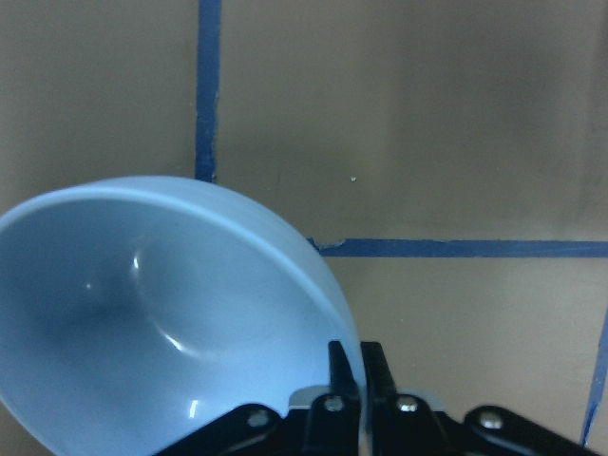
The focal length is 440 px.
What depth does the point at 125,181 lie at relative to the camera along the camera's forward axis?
0.16m

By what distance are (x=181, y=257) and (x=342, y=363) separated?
0.293 ft

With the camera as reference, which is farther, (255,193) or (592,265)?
(592,265)

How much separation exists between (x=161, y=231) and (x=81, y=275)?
0.04m

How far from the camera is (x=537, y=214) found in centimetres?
24.7

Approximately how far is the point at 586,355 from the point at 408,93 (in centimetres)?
19.8

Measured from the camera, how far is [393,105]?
22.1 centimetres

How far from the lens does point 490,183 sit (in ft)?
0.78

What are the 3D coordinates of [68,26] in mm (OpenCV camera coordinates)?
(-103, -89, 191)

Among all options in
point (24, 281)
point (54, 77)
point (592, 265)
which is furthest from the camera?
point (592, 265)

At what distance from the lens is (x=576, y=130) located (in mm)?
241

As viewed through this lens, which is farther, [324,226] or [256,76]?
[324,226]

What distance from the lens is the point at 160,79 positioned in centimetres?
20.1

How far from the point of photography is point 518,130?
0.23 meters

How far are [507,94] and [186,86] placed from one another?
163mm

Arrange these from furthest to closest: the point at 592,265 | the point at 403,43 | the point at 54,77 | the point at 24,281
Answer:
1. the point at 592,265
2. the point at 403,43
3. the point at 54,77
4. the point at 24,281

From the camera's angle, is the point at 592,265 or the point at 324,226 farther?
the point at 592,265

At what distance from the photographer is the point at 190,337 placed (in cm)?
20.2

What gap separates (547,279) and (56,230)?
9.92 inches

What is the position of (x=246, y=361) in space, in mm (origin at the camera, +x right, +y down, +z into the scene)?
(-27, 60, 200)

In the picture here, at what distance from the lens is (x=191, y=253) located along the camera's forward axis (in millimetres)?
193

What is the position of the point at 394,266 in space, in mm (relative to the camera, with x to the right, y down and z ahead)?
(48, 20, 239)

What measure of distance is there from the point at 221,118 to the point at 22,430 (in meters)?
0.19
